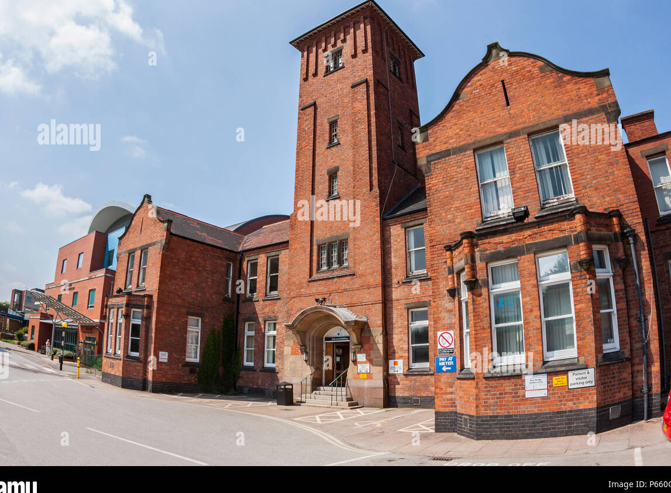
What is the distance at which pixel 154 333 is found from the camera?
23.5 metres

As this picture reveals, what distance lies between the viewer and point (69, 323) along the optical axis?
41543 millimetres

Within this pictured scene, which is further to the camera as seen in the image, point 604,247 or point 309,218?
point 309,218

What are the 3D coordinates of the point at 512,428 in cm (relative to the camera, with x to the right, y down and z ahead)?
(409, 423, 1063)

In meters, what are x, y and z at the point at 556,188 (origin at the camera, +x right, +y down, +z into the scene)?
(6.05, -1.60, 12.46)

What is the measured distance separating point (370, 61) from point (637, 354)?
1791cm

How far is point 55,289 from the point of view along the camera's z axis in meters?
50.3

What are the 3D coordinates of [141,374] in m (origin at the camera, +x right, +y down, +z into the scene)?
(-10.11, 6.66, 23.52)

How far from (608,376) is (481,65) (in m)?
9.65

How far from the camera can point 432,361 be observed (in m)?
16.4

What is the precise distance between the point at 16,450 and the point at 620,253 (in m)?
13.3

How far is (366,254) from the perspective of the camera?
20298mm

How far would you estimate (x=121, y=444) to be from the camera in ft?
31.1

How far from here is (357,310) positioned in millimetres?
20038

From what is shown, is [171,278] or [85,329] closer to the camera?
[171,278]

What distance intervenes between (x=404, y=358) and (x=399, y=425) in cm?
459

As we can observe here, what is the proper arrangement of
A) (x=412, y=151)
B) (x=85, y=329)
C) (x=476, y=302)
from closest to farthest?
(x=476, y=302)
(x=412, y=151)
(x=85, y=329)

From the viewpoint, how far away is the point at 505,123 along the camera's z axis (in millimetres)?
13391

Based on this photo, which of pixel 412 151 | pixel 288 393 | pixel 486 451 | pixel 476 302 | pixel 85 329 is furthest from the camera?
pixel 85 329

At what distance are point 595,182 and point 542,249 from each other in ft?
8.47

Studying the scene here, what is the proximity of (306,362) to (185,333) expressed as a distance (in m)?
7.90

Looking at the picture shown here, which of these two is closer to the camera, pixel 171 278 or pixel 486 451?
pixel 486 451

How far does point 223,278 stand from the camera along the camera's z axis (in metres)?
27.3
